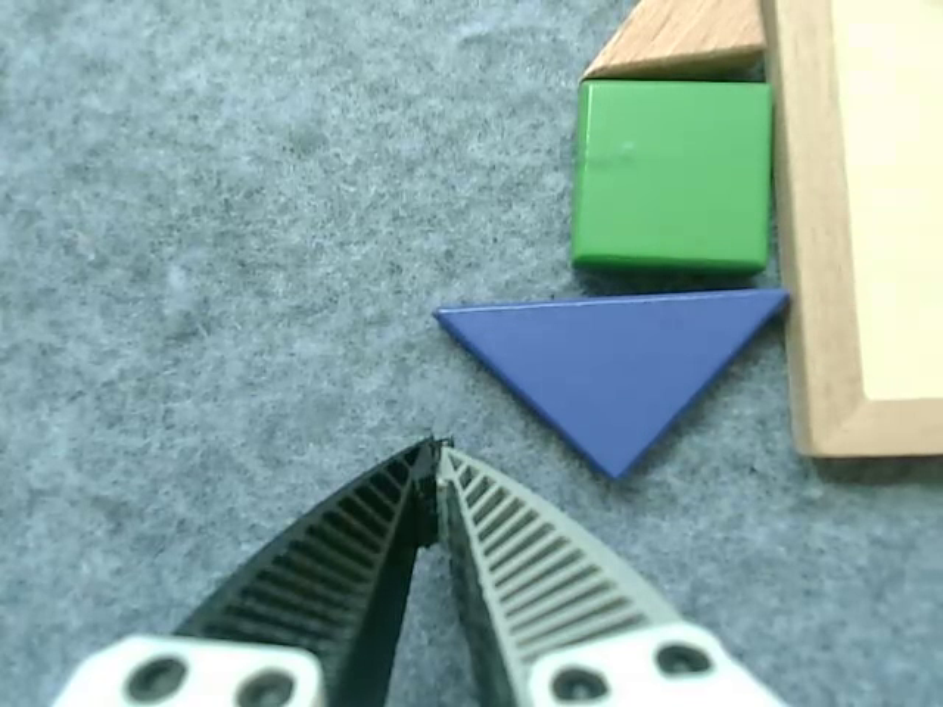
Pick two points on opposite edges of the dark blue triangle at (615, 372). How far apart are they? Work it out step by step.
Actual size ≈ 3.1 cm
Opposite edges: (611, 298), (621, 474)
Apparent size = √((621 - 611)² + (474 - 298)²) = 176 px
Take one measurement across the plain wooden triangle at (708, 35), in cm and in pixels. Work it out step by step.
Actual size ≈ 2.7 cm
Opposite edges: (609, 39), (763, 33)
Apparent size = √((763 - 609)² + (39 - 33)²) = 154 px
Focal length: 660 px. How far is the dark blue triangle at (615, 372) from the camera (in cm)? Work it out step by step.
Distance from the camera = focal length × actual size / apparent size = 660 × 3.1 / 176 = 11.6 cm
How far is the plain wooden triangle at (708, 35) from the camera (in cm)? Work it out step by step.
Distance from the camera = focal length × actual size / apparent size = 660 × 2.7 / 154 = 11.6 cm
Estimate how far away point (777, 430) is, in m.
0.122
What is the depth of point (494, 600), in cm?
8.5
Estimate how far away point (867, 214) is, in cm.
12.0
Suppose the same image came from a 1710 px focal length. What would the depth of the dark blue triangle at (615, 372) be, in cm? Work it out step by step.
Distance from the camera = focal length × actual size / apparent size = 1710 × 3.1 / 176 = 30.1 cm
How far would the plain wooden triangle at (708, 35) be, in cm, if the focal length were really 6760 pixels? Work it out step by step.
Distance from the camera = focal length × actual size / apparent size = 6760 × 2.7 / 154 = 118.5 cm
